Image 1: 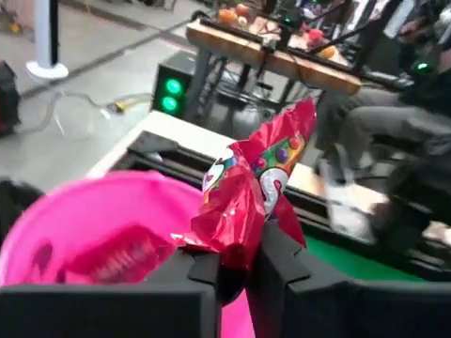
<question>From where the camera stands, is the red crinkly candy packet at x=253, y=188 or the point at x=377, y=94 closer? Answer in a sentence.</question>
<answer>It looks like the red crinkly candy packet at x=253, y=188 is nearer.</answer>
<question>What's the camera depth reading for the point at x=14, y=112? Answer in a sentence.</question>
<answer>The depth is 5.2 feet.</answer>
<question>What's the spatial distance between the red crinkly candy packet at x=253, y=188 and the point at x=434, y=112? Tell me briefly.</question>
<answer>Close to 6.0 feet.</answer>
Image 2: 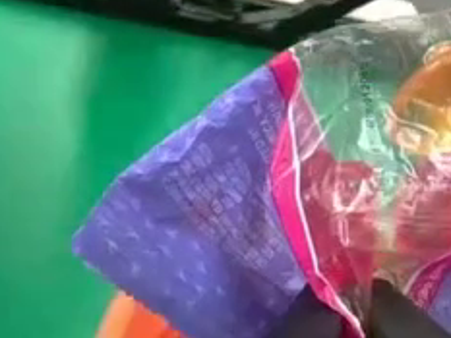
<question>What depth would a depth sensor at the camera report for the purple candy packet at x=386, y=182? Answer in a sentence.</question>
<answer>I'd say 0.3 feet.</answer>
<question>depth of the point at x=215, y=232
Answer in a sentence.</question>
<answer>Its depth is about 0.4 feet.</answer>
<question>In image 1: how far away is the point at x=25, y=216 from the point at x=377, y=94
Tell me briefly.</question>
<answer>Looks like 5.7 feet.</answer>
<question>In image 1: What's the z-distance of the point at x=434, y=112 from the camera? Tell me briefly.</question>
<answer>About 5.2 feet from the camera.</answer>
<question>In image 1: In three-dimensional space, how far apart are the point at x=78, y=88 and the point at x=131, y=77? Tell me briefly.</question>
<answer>Somewhere around 1.8 feet.</answer>
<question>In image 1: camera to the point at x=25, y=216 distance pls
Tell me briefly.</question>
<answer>About 0.6 feet from the camera.</answer>
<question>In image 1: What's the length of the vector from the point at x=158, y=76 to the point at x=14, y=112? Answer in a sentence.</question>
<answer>I'd say 2.7 feet.</answer>
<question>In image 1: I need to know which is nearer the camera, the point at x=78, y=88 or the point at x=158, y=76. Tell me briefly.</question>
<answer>The point at x=158, y=76, by the look of it.</answer>
